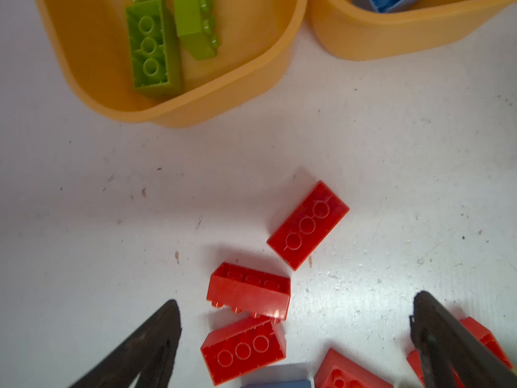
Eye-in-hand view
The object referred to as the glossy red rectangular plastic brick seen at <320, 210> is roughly 0.06 m long.
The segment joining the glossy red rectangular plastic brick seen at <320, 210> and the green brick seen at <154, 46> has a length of 0.19 m.
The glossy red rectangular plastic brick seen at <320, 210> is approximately 0.03 m in width.
